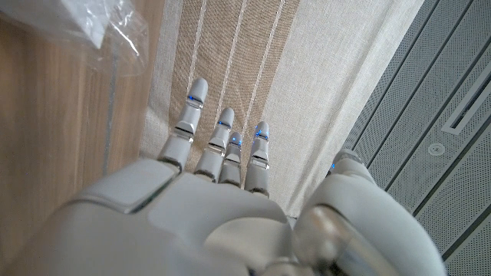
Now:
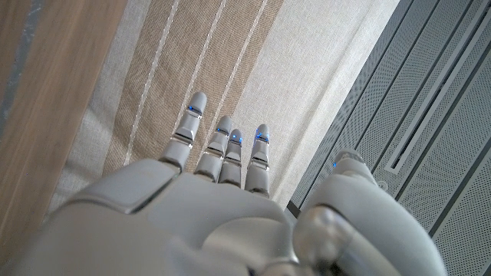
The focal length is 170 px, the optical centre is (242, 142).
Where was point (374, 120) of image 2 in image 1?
[430, 73]
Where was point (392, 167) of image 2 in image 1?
[452, 127]
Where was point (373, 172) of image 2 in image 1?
[426, 134]
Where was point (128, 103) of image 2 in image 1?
[177, 97]
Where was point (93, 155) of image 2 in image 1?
[156, 144]
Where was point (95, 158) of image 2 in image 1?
[158, 146]
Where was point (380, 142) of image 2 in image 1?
[437, 99]
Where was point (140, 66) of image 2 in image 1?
[183, 61]
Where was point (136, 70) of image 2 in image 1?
[179, 66]
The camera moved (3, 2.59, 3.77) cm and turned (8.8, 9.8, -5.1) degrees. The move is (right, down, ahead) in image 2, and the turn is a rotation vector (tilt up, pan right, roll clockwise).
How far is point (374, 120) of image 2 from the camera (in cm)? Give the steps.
In image 1: (430, 73)
Lens distortion: small, but non-square pixels can throw off triangulation
Estimated depth ≈ 121.0 cm
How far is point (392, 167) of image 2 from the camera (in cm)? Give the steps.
In image 1: (452, 127)
Lens distortion: small
Without the rotation = (452, 127) rotated by (-8.8, -9.8, 5.1) degrees = (391, 168)
Shift in x = 391 - 392 = -1 px, too small to triangulate
Estimated depth ≈ 102.3 cm
